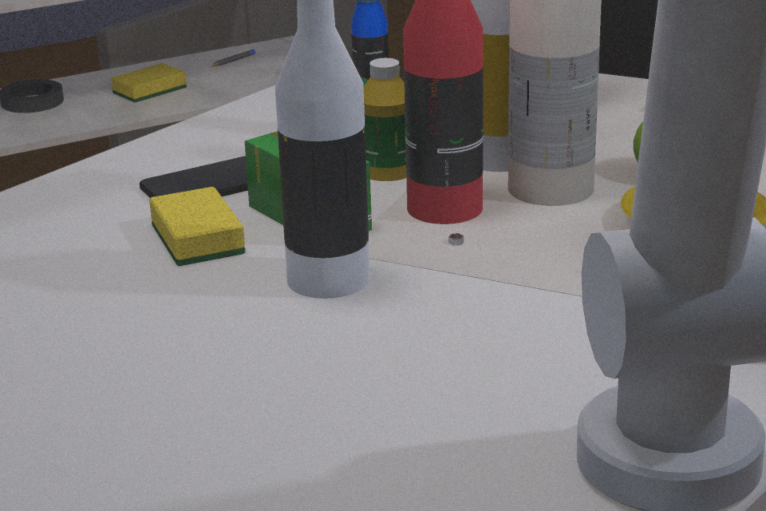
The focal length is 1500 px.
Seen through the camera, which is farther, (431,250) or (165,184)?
(165,184)

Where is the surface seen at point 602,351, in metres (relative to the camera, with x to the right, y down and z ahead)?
(0.151, 0.066, 1.030)

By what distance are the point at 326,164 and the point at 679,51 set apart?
17.88 inches

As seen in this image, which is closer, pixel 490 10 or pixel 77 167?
pixel 490 10

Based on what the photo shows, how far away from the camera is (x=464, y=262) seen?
138.9 centimetres

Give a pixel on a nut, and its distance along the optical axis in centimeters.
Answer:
[456,239], 141.9 centimeters

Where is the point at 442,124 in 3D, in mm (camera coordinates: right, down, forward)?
(56, -125, 1421)

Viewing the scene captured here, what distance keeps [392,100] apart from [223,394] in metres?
0.457

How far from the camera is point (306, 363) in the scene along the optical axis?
1.229m

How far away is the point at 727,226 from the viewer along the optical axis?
94.7cm

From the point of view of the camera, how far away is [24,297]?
4.431ft

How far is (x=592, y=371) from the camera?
1.205 m

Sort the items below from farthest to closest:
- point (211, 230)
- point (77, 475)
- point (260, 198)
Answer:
point (260, 198) → point (211, 230) → point (77, 475)

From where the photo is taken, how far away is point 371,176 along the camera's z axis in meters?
1.571

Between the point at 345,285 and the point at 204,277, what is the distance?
0.454 feet

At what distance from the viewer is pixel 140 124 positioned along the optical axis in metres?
2.591

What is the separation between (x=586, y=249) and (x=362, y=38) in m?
0.775

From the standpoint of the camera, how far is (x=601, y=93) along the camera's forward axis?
1.788m
